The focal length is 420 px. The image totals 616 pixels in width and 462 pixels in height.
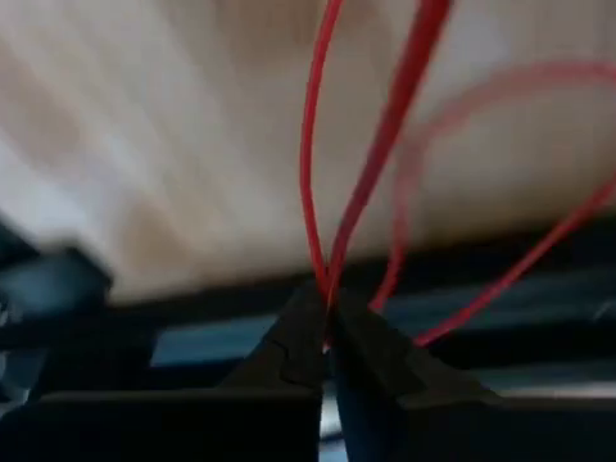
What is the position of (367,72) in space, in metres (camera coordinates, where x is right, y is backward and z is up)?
(0.014, -0.096, 0.036)

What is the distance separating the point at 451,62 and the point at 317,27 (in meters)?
0.03

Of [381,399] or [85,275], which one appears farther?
[85,275]

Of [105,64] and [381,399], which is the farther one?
[105,64]

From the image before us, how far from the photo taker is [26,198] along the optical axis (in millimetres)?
133

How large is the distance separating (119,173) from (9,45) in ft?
0.14

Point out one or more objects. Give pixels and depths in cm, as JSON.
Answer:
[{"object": "bend", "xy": [326, 298], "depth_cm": 9.8}]

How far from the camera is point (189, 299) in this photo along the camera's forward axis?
0.539 ft

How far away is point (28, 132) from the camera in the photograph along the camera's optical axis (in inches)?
4.44

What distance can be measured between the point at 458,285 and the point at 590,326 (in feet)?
0.15

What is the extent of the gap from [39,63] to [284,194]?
0.07m

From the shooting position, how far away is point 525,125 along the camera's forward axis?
10.4cm

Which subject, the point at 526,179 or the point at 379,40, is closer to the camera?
the point at 379,40

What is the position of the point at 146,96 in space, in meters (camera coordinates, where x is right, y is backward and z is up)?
(-0.041, -0.104, 0.034)

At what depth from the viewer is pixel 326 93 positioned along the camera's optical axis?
10.1cm

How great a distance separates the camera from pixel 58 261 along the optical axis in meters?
0.15

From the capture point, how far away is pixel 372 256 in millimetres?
145

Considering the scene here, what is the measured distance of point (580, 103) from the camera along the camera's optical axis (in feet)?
0.32
